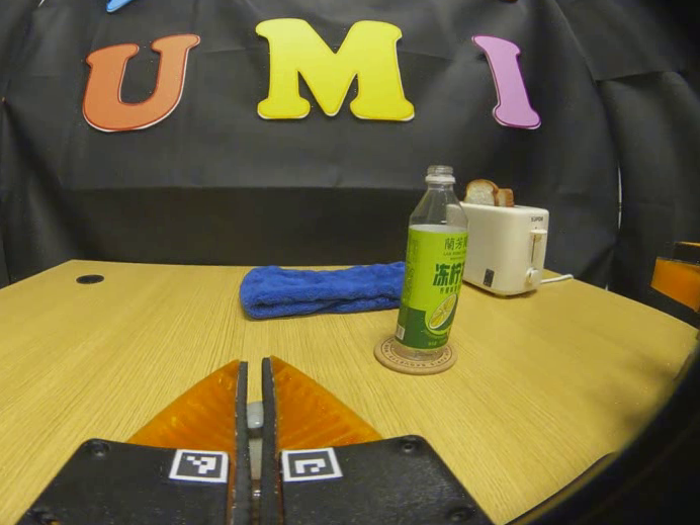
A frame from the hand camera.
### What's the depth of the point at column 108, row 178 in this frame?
It's roughly 511mm from the lens.

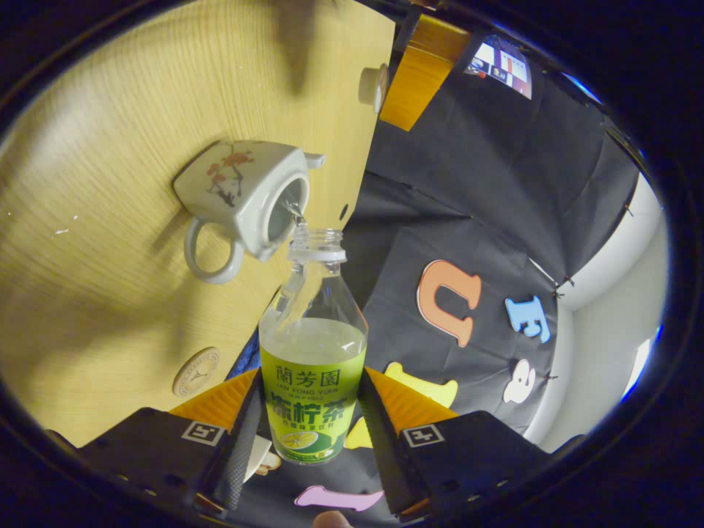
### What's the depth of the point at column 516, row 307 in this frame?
It's roughly 945mm from the lens.

